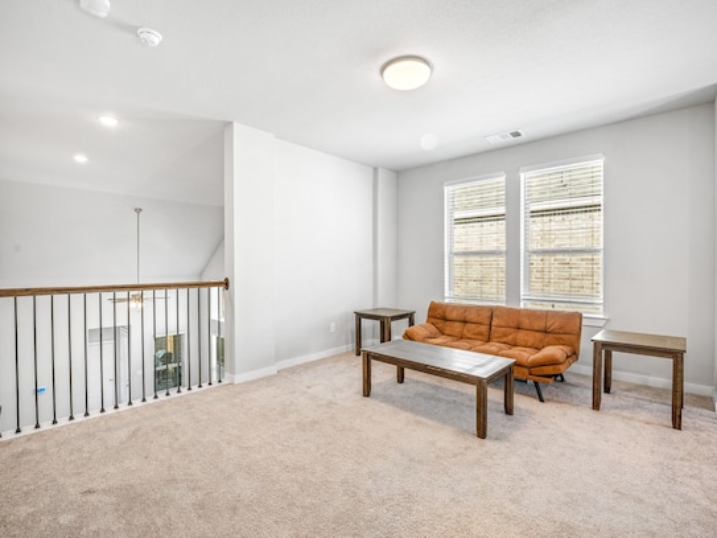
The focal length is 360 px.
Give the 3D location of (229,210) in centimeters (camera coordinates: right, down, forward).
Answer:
(-138, -62, 389)

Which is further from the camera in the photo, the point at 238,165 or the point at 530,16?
the point at 238,165

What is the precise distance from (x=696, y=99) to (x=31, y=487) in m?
5.76

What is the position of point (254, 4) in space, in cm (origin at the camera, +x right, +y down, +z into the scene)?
(-60, -152, 207)

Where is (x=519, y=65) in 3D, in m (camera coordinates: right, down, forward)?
(1.21, -1.53, 2.69)

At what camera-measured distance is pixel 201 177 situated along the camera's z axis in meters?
5.59

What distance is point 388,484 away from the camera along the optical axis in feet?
6.70

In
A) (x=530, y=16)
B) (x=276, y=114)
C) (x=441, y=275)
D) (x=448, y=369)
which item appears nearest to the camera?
(x=530, y=16)

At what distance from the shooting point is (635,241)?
12.2ft

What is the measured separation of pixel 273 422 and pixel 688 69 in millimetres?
4228

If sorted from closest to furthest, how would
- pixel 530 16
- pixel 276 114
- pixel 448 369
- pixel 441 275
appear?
pixel 530 16 < pixel 448 369 < pixel 276 114 < pixel 441 275

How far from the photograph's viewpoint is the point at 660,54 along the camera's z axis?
2.55 metres

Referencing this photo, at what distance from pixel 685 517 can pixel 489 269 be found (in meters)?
3.29

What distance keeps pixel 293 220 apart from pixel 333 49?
7.70ft

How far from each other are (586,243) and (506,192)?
113 cm

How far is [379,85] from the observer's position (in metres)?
3.00

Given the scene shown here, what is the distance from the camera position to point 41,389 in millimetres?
6804

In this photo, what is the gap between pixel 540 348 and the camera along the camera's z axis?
363cm

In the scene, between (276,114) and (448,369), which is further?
(276,114)

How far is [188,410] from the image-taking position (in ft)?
10.2

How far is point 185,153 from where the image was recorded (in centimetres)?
470

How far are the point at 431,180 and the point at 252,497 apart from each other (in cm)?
464
